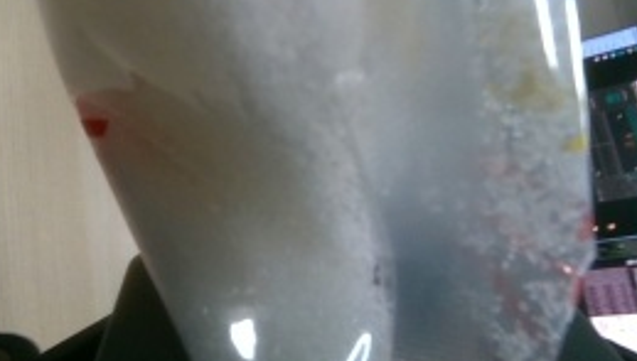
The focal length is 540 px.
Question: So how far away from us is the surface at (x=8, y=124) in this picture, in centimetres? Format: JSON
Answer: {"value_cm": 19.8}

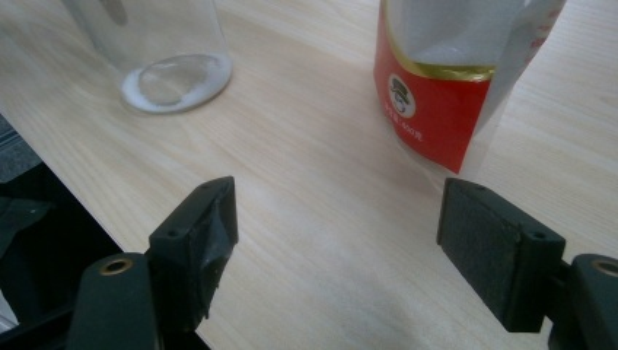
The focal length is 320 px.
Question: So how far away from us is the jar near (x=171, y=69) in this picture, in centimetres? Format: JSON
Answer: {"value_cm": 19.0}

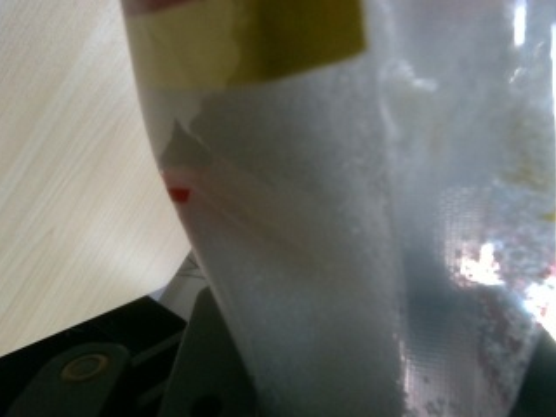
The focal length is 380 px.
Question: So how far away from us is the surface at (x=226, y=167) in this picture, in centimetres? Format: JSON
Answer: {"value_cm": 7.1}

